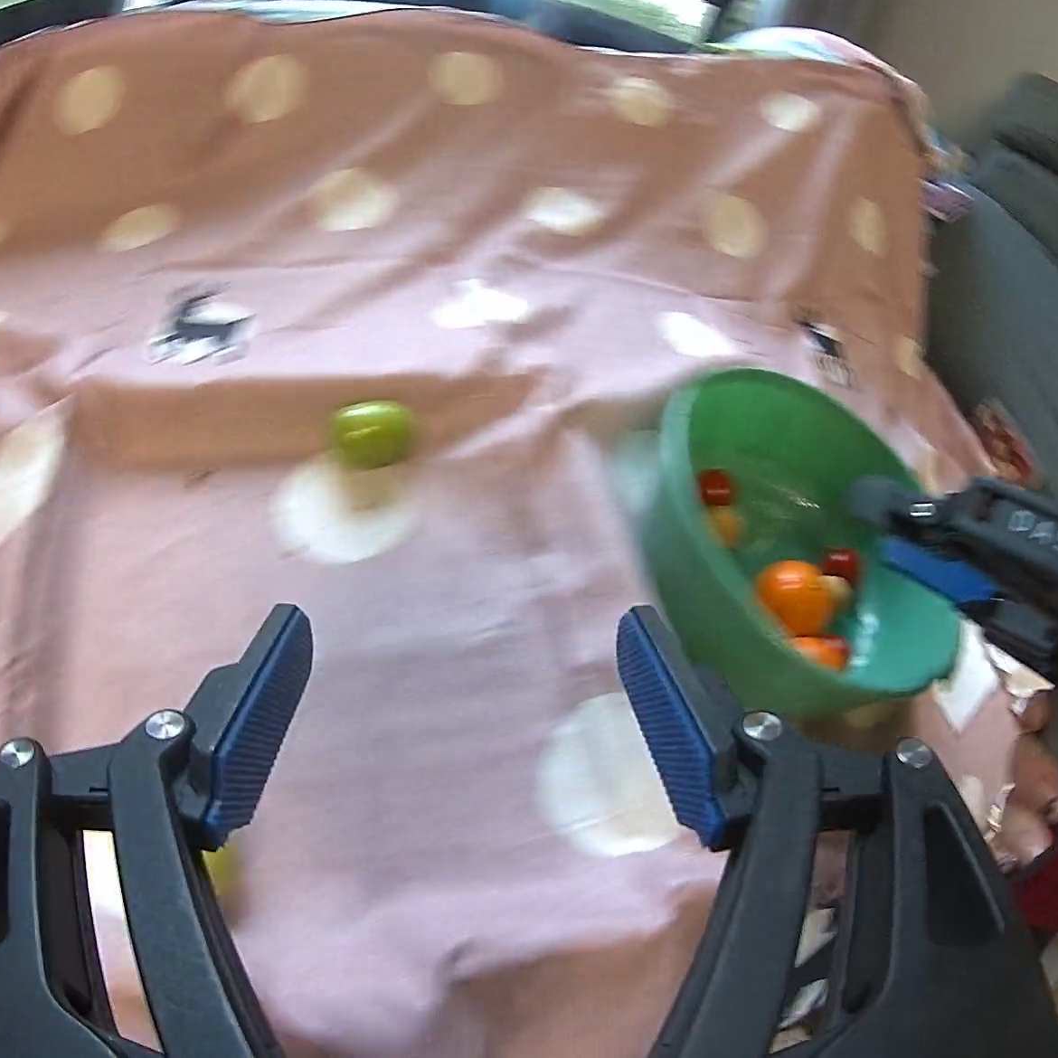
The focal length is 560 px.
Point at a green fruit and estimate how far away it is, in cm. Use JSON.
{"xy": [372, 436], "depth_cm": 27.5}
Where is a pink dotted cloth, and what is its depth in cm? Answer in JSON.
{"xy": [471, 264], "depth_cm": 41.6}
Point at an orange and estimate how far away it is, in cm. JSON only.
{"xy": [792, 594], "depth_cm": 23.8}
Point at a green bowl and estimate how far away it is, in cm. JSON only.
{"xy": [688, 535], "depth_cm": 20.5}
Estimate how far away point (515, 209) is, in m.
0.468
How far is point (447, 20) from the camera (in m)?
0.433
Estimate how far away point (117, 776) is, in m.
0.058
